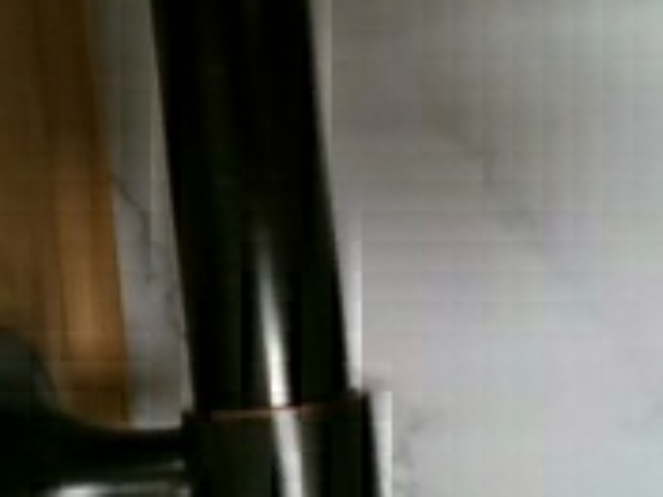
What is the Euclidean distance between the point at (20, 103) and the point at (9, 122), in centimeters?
About 0.7 cm, straight-line.
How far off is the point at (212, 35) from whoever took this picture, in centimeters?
The depth is 14.7 cm.
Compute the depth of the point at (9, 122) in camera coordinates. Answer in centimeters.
It's roughly 19.3 cm from the lens.
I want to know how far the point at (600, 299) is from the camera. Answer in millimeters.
Roughly 234 mm from the viewpoint.
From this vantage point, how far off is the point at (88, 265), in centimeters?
That's 22.3 cm.
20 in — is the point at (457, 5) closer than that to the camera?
yep
